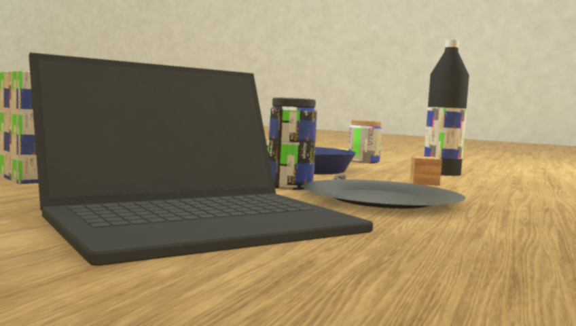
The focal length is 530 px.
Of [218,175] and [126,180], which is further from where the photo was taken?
[218,175]

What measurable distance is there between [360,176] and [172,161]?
1.714 feet

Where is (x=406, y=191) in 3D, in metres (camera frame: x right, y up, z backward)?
(0.199, -0.047, -0.897)

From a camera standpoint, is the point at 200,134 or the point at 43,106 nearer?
the point at 43,106

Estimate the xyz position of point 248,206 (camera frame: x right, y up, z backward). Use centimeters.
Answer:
(-4.8, -5.3, -65.0)

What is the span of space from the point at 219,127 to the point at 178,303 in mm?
421

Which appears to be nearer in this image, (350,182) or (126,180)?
(126,180)

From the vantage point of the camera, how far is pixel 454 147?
1.218 metres

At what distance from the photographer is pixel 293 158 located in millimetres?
878

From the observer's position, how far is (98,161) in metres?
0.643

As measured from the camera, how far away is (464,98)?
121.5 cm

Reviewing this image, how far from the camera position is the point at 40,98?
628mm

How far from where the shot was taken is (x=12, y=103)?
818 mm

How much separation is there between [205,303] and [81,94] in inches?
15.70

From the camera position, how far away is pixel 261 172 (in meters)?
0.767

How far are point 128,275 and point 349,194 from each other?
488mm

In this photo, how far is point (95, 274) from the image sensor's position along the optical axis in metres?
0.410
